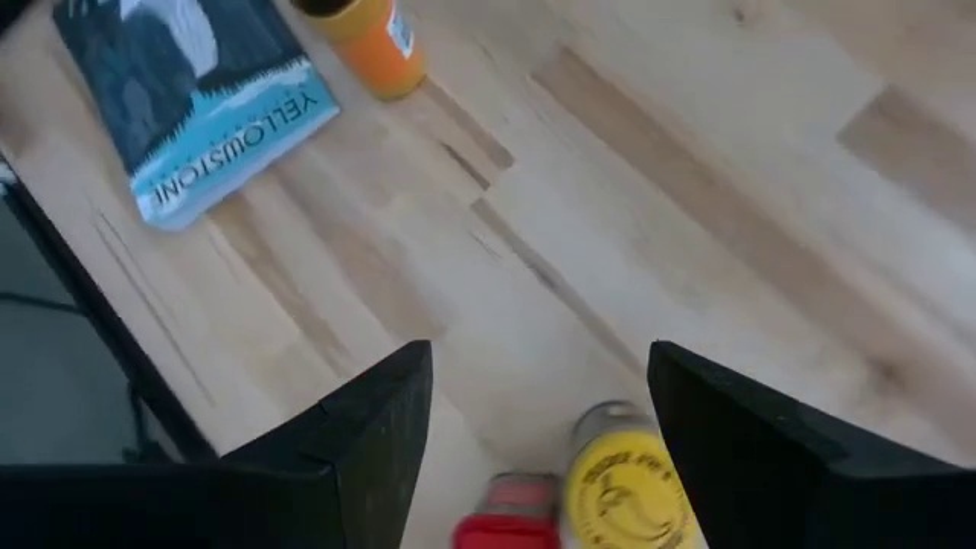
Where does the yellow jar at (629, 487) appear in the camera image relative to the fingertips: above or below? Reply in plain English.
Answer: In the camera image, the yellow jar at (629, 487) is below the fingertips.
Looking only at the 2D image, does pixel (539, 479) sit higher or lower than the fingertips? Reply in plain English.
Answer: In the 2D image, pixel (539, 479) appears lower than the fingertips.
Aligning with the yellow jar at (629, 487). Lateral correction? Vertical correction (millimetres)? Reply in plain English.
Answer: Move 36 millimeters to the right and 75 millimeters down.
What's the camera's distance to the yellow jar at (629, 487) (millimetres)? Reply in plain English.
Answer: It's about 174 millimeters away.
